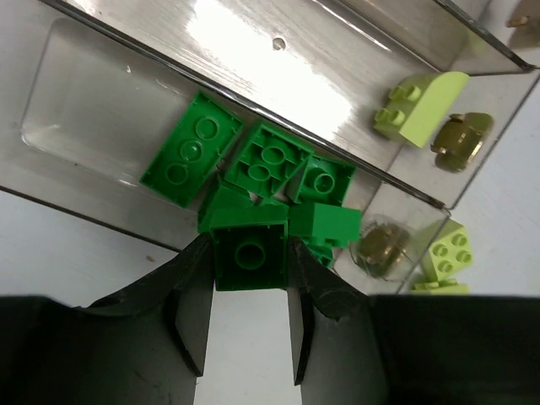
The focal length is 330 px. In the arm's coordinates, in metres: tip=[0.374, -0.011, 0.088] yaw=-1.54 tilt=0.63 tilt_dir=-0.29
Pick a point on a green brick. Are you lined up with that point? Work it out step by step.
Green brick: pixel (205, 132)
Spot straight below the gripper: (251, 242)
Error right in the image ≈ -0.016 m
Error up in the image ≈ 0.045 m
Image right, in the arm's axes = (cos(yaw), sin(yaw)) = (cos(-1.54), sin(-1.54)) = (0.031, -1.000)
Image up, in the arm's axes = (-sin(yaw), cos(yaw)) = (1.000, 0.031)
Move = error right × image right + error up × image up = -0.016 × (0.031, -1.000) + 0.045 × (1.000, 0.031) = (0.045, 0.017) m
Target = tip + move = (0.374, -0.011) + (0.045, 0.017) = (0.419, 0.006) m
Distance to move = √(0.045² + 0.017²) = 0.048 m
Lined up (within 0.02 m)? 0.048 ≥ 0.02, so no
